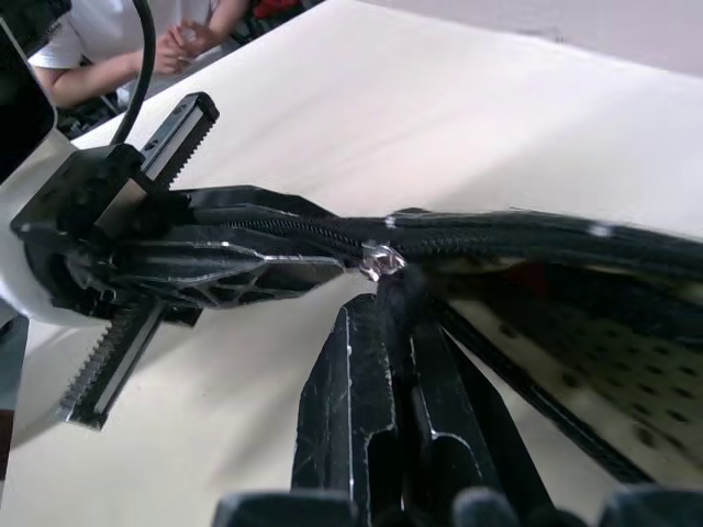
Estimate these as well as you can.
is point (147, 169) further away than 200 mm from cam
nope
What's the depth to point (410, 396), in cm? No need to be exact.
7
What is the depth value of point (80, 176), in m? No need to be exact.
0.12
